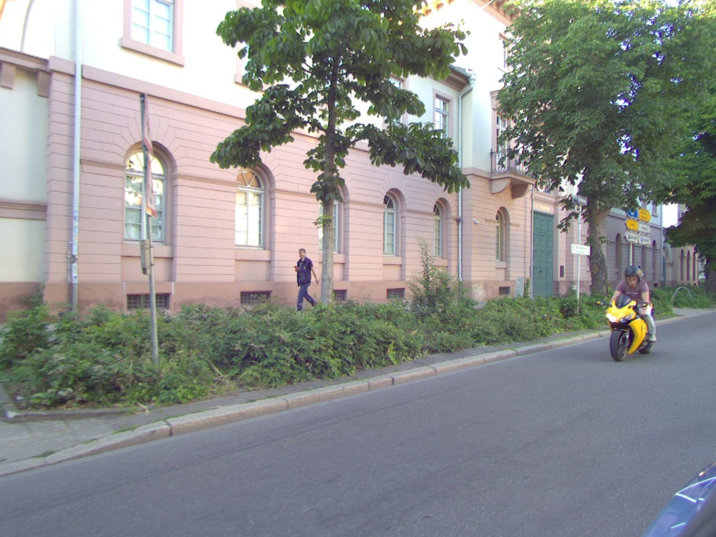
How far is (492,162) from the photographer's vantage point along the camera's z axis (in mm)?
21302

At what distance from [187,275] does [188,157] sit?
291 cm

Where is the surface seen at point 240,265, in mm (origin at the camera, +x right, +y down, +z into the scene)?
(-3326, -91, 13060)

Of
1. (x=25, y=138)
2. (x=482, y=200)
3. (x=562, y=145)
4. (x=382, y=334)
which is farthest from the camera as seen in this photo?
(x=482, y=200)

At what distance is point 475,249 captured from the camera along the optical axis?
20388 mm

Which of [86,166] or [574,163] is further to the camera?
[574,163]

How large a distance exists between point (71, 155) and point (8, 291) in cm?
309

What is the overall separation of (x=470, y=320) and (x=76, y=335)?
23.9ft

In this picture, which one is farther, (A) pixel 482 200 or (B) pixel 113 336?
(A) pixel 482 200

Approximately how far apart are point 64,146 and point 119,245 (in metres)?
2.33

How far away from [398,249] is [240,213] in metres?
6.91

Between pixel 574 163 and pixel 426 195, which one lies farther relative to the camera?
pixel 426 195

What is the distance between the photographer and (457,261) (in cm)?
2044

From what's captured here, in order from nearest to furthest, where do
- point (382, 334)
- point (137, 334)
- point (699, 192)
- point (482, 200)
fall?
point (137, 334) < point (382, 334) < point (482, 200) < point (699, 192)

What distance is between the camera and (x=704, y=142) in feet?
104

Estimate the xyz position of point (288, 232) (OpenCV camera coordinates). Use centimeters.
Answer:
(-211, -103, 1397)

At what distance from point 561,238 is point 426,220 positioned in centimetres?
1250

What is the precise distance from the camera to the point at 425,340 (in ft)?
28.9

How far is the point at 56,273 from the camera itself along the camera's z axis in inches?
374

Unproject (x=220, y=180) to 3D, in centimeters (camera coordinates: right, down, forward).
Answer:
(-367, -228, 1221)

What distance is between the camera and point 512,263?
74.5 feet

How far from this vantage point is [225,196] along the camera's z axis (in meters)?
12.4

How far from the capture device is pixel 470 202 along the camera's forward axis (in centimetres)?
2037
